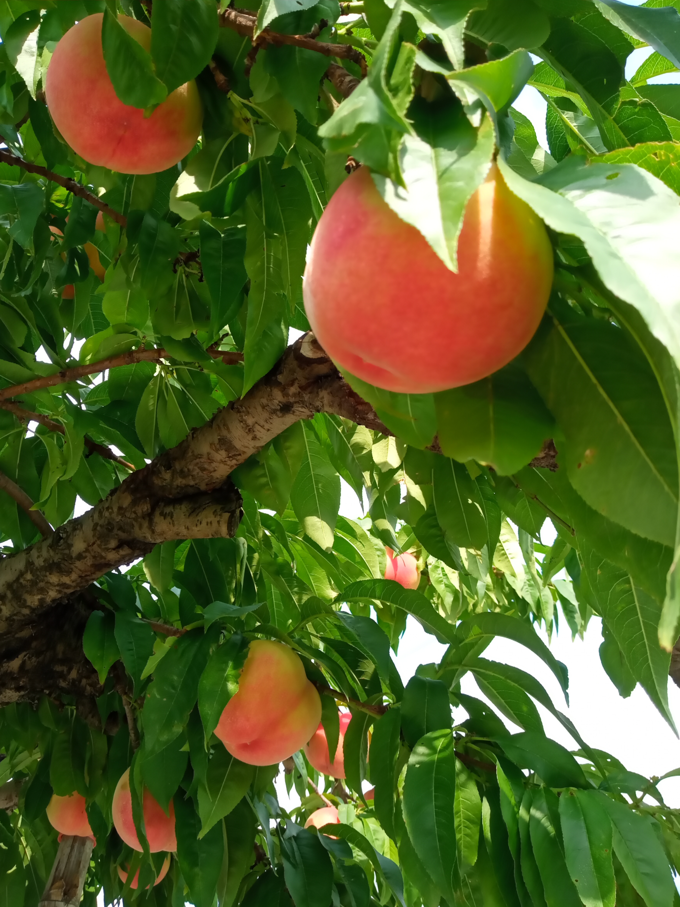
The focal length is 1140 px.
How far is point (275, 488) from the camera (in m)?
0.767
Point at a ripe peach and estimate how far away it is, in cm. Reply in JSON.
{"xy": [421, 294], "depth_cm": 37.0}
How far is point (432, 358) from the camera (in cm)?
37.7
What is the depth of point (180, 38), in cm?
49.5
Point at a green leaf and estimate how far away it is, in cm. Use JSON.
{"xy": [263, 290], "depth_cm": 57.1}
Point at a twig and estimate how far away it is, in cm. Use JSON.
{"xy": [294, 40], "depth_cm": 49.5}
